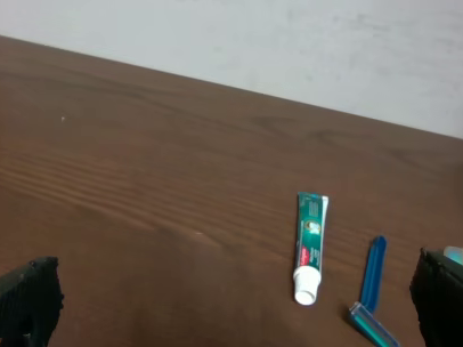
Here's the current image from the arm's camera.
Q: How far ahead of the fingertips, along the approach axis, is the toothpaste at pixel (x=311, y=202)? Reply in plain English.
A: The approach-axis offset between the TCP and the toothpaste at pixel (x=311, y=202) is 23.7 cm.
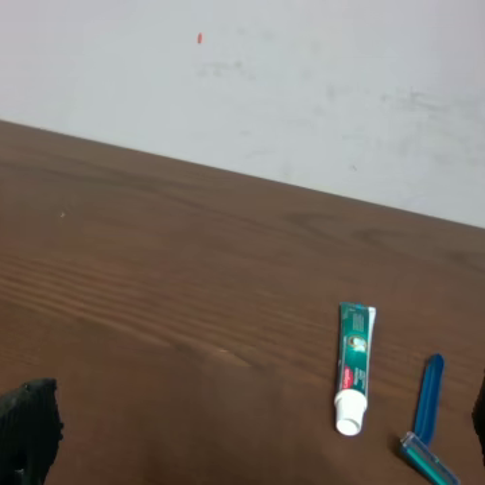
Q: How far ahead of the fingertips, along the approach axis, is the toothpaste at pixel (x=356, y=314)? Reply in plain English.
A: The approach-axis offset between the TCP and the toothpaste at pixel (x=356, y=314) is 23.7 cm.
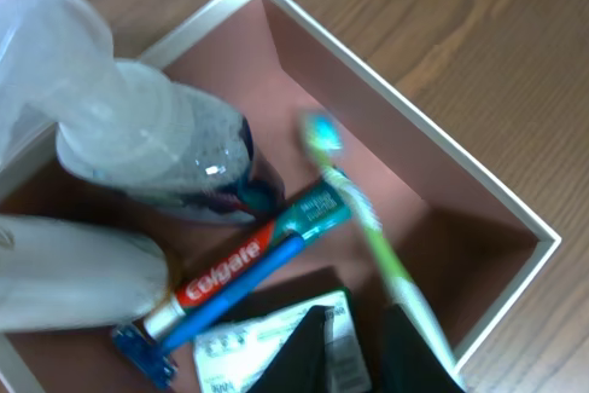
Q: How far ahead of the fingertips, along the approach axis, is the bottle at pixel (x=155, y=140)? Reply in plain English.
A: The approach-axis offset between the TCP and the bottle at pixel (x=155, y=140) is 5.8 cm.
